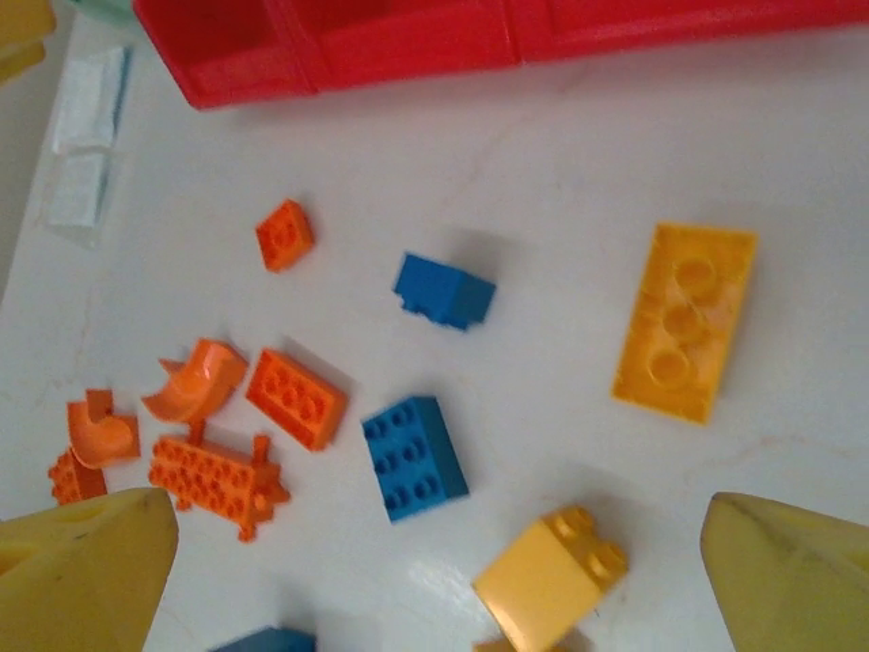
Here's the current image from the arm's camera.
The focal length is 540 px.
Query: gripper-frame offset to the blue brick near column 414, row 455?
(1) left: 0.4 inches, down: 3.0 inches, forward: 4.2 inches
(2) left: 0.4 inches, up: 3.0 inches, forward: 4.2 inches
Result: 1
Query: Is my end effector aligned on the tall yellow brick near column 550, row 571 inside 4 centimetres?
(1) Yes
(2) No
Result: 2
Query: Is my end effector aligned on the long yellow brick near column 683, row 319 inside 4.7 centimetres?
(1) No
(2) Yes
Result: 1
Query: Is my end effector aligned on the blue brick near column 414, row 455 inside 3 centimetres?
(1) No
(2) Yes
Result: 1
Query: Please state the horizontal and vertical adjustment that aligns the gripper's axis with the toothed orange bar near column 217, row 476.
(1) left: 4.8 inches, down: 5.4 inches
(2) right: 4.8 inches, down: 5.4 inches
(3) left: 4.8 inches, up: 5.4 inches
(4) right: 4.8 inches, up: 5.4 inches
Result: 1
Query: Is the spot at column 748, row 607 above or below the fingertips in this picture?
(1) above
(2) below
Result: 2
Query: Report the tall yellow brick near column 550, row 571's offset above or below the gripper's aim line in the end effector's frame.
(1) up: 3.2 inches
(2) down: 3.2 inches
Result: 2
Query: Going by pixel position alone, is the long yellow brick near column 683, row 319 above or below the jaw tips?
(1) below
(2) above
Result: 2
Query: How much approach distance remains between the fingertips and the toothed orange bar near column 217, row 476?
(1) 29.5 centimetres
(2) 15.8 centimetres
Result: 2
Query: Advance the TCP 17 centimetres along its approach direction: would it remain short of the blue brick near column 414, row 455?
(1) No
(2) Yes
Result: 1
